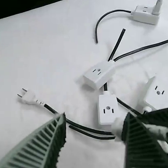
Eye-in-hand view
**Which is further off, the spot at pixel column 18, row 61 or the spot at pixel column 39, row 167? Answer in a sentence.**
Ranking the spot at pixel column 18, row 61 and the spot at pixel column 39, row 167 by depth, the farther comes out as the spot at pixel column 18, row 61.

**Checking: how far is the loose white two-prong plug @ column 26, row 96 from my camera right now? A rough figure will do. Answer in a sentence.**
The z-distance from the camera to the loose white two-prong plug @ column 26, row 96 is 263 mm.

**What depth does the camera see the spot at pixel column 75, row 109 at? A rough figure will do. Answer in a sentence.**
The spot at pixel column 75, row 109 lies at roughly 256 mm from the camera.

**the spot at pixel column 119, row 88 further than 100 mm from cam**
Yes.

